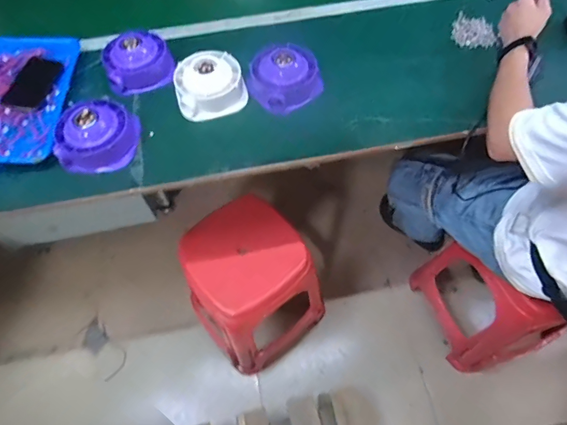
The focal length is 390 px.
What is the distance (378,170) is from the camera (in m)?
1.434

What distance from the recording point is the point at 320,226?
4.577 feet

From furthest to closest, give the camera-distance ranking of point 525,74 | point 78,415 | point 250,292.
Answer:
1. point 78,415
2. point 250,292
3. point 525,74

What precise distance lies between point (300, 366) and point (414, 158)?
689mm

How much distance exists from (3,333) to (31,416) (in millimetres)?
283

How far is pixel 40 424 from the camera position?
3.701 ft

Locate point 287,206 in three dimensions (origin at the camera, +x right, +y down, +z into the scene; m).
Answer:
(0.013, -0.020, 1.387)

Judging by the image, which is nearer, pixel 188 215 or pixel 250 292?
pixel 250 292

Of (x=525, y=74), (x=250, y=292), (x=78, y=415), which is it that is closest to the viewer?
(x=525, y=74)

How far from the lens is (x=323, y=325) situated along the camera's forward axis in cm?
127.1

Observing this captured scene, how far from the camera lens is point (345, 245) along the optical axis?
138.8 cm

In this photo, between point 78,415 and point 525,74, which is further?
point 78,415

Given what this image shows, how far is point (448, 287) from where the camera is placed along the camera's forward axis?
4.225 ft

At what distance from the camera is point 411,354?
4.017 ft

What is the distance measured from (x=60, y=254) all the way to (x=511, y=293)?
134.2cm

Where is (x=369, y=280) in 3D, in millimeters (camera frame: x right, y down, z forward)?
(298, 236, 1352)

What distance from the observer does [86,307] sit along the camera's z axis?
1.305m

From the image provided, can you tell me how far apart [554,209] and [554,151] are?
186 mm

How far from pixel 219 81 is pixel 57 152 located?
1.019 ft

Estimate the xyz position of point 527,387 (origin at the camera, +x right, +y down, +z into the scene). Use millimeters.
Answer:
(698, 503, 1124)

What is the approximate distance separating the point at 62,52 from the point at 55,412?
100.0cm

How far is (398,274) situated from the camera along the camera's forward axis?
4.432 feet

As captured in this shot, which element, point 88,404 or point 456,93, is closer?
point 456,93
